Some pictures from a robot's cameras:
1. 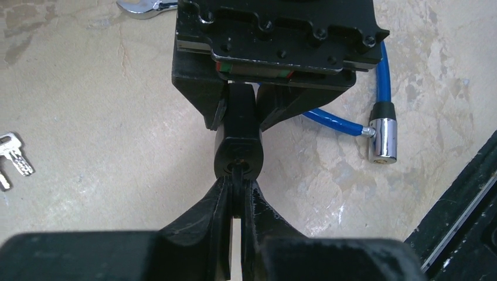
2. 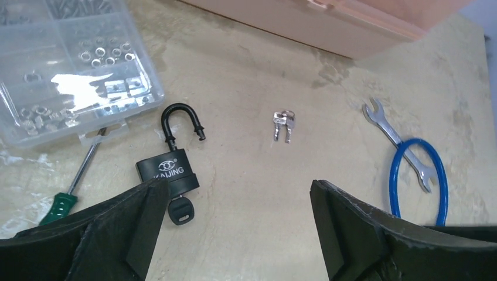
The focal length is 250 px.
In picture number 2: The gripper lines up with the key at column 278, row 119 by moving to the right.
